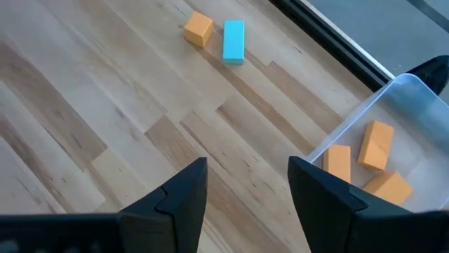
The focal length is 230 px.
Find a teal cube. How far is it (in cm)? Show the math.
Position in the image: (234, 25)
Edge pixels: (223, 41), (244, 41)
Size in pixels = 244 - 223 = 21 px
Real size ≈ 3.0 cm
Distance from the camera = focal length × real size / size in pixels = 230 × 3.0 / 21 = 32.9 cm
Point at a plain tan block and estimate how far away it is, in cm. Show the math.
Position in the image: (337, 154)
Edge pixels: (323, 163), (350, 163)
Size in pixels = 350 - 323 = 27 px
Real size ≈ 3.3 cm
Distance from the camera = focal length × real size / size in pixels = 230 × 3.3 / 27 = 28.1 cm
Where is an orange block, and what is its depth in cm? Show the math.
Position in the image: (376, 144)
Edge pixels: (370, 167), (382, 123)
Size in pixels = √((382 - 370)² + (167 - 123)²) = 46 px
Real size ≈ 6.3 cm
Distance from the camera = focal length × real size / size in pixels = 230 × 6.3 / 46 = 31.5 cm
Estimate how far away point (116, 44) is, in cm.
33.0
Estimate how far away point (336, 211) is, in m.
0.07
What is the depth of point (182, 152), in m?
0.30
